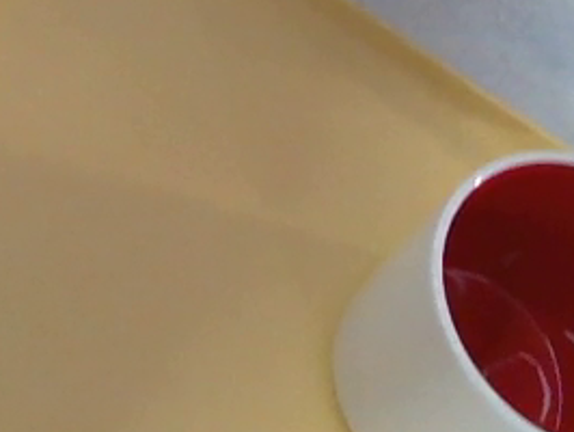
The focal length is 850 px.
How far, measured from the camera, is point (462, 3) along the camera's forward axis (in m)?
0.368

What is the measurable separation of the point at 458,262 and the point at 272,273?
62 mm

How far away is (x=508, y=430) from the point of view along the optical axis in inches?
7.83

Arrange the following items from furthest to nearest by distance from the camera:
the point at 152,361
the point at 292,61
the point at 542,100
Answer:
1. the point at 542,100
2. the point at 292,61
3. the point at 152,361

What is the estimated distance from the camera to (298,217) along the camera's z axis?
29.5 cm

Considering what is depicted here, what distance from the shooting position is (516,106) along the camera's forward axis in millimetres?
351

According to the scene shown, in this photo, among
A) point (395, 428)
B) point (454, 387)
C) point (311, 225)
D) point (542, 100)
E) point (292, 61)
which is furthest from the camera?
point (542, 100)

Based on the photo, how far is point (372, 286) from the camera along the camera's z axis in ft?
0.844

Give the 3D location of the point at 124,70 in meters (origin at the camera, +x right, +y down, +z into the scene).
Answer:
(-0.058, -0.052, 0.300)

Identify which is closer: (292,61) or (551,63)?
(292,61)

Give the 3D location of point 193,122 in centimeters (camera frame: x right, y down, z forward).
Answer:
(-3.4, -3.3, 29.9)

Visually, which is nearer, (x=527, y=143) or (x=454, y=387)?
(x=454, y=387)

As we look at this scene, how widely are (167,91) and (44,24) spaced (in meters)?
0.050

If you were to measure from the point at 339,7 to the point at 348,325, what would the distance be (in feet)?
0.433

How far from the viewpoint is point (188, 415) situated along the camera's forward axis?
0.254 metres

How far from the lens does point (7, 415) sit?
238mm

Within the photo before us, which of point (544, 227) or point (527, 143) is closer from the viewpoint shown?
point (544, 227)

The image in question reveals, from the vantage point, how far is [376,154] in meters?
0.316

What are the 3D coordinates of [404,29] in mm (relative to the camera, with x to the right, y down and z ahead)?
(47, -76, 351)

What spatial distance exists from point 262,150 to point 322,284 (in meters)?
0.053

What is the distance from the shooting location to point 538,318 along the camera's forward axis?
289mm

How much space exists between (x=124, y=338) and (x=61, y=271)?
2.9cm

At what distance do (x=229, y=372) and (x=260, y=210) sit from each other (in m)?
0.059
